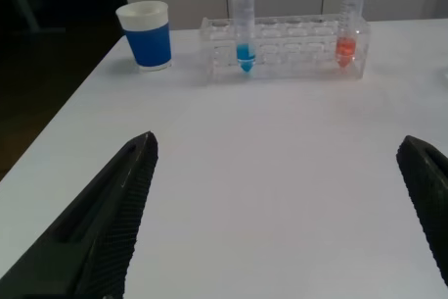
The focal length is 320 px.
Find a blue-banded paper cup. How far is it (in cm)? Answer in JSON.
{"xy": [143, 16], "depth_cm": 45.8}
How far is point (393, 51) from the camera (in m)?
0.538
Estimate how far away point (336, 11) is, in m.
1.290
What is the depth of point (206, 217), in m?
0.283
